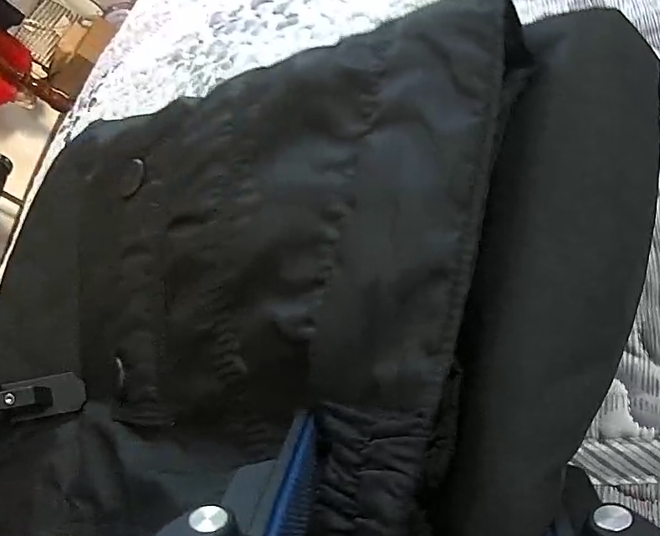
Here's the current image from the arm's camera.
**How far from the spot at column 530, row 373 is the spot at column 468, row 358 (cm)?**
About 1.5 centimeters.

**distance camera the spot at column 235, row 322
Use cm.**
It's about 16.0 centimeters away.

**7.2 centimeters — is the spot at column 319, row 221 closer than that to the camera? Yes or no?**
no

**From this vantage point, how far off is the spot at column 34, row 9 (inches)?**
Roughly 77.0 inches.

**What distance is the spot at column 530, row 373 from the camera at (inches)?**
3.9 inches, roughly.

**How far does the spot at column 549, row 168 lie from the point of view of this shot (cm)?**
It's about 11.3 centimeters away.

